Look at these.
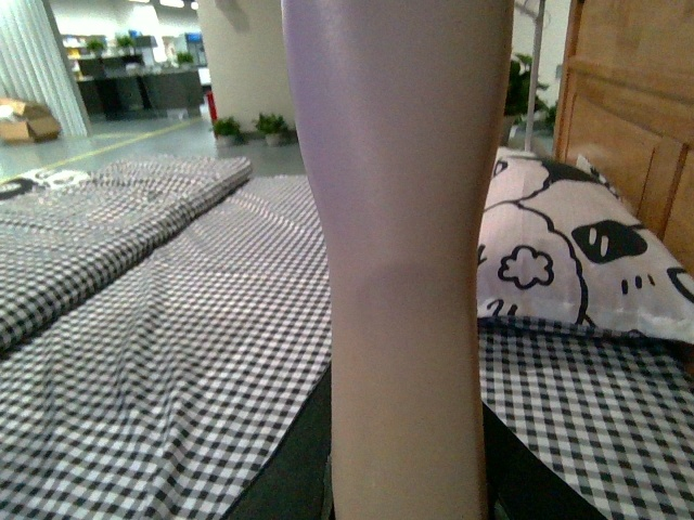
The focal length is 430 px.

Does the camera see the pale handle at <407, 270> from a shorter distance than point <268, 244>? yes
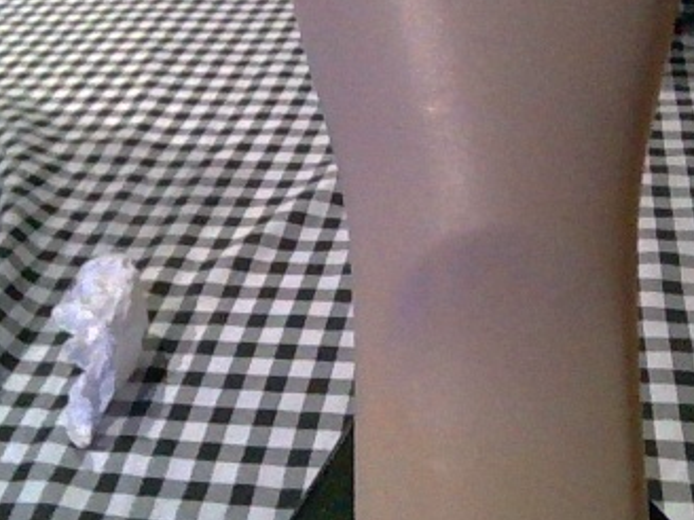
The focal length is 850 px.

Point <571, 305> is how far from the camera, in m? approx. 0.07 m
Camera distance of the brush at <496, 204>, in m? approx. 0.07 m
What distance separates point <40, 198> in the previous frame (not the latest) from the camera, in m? approx. 1.28 m
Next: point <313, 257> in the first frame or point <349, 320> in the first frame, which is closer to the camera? point <349, 320> in the first frame
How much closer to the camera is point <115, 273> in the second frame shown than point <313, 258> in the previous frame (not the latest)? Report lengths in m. 0.55 m
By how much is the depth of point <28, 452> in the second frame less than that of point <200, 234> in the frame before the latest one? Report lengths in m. 0.76 m
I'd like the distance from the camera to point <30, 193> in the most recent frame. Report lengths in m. approx. 0.58 m
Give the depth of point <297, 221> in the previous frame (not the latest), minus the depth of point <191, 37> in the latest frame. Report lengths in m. 0.45 m
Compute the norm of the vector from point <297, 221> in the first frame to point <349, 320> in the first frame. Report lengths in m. approx. 1.16 m
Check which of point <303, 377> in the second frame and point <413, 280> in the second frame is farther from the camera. point <303, 377> in the second frame
